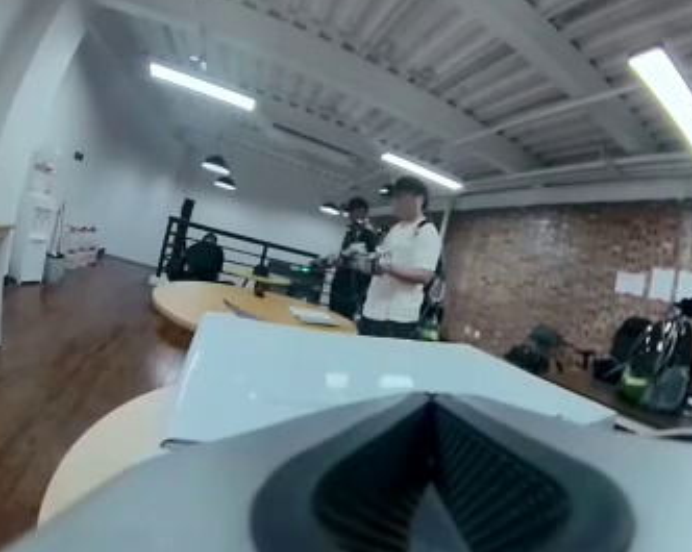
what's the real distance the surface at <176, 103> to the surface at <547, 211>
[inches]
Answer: 220.2 inches
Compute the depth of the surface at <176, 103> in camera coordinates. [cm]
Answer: 434.5 centimeters
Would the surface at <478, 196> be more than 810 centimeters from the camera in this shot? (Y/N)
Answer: N
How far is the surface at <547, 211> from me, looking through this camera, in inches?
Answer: 129.3 inches
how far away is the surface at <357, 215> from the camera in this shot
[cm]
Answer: 273.7 centimeters
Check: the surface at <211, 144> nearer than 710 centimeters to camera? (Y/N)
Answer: Y
